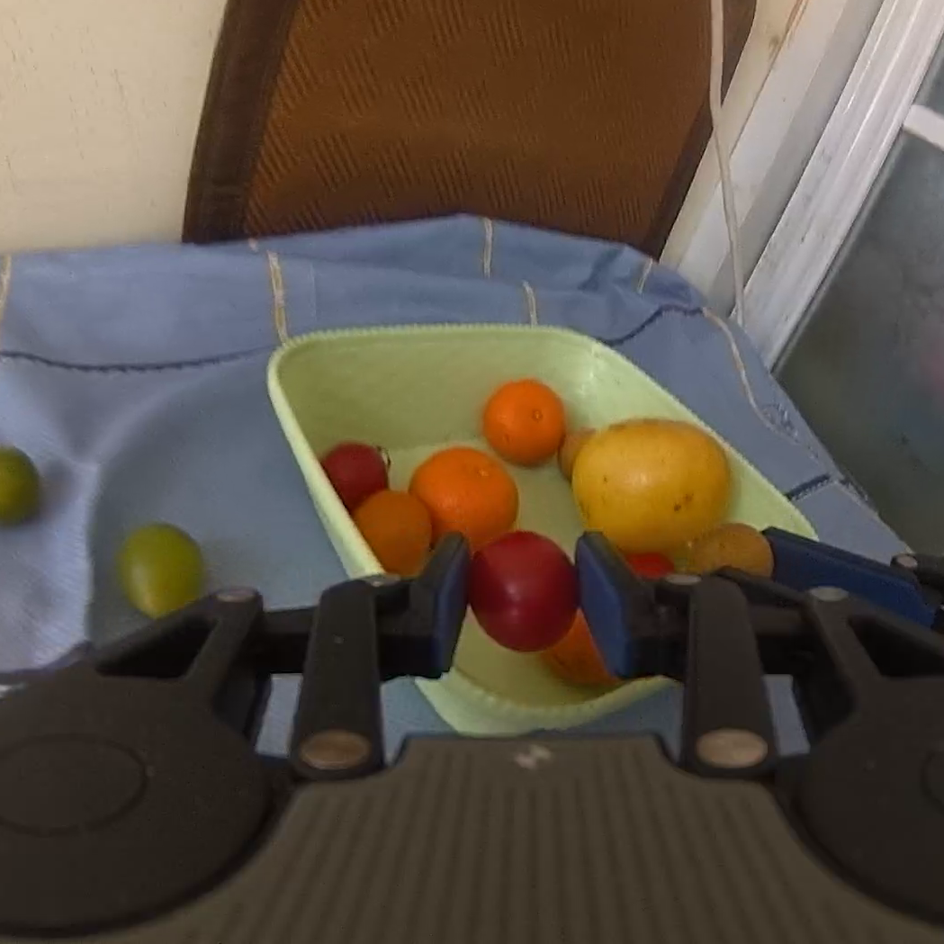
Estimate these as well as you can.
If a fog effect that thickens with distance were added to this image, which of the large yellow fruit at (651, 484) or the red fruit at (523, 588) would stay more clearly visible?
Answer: The red fruit
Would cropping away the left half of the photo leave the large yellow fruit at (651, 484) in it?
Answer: Yes
